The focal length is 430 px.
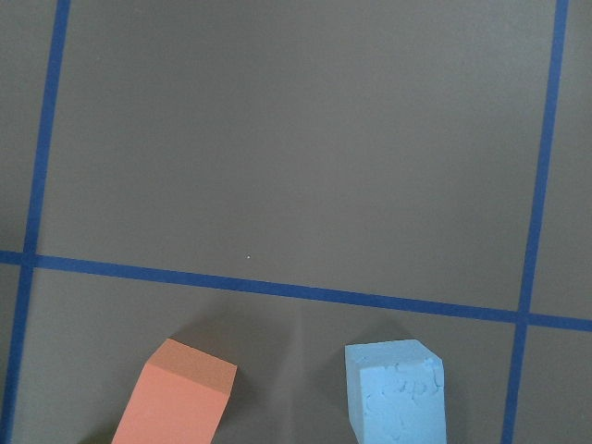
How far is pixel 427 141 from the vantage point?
348mm

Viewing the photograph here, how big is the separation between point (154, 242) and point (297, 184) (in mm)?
122

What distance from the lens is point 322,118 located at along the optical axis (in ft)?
1.13

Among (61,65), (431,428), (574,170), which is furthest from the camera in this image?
(574,170)

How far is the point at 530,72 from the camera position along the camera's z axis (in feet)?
1.16

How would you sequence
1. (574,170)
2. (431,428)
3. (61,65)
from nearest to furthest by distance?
1. (431,428)
2. (61,65)
3. (574,170)

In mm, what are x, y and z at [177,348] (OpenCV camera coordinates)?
(-90, 95, 326)

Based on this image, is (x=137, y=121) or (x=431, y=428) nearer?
(x=431, y=428)

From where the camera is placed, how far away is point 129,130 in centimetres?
33.6

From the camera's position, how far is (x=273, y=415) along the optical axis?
1.127ft

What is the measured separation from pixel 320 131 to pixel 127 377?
9.74 inches

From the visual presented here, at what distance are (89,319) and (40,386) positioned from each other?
64mm

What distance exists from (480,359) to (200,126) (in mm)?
296

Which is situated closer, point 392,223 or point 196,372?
point 196,372

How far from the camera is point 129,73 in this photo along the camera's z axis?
13.23 inches

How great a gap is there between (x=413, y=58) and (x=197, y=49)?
0.17 meters

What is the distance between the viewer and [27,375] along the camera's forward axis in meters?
0.33

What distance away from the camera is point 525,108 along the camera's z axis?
352 mm

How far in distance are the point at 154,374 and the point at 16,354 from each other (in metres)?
0.14

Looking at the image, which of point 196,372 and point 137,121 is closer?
point 196,372

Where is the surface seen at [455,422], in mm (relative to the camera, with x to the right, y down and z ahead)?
(131, 163, 353)

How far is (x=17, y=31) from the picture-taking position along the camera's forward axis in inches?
13.06

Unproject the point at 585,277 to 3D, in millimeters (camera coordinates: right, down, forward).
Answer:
(242, 44, 357)
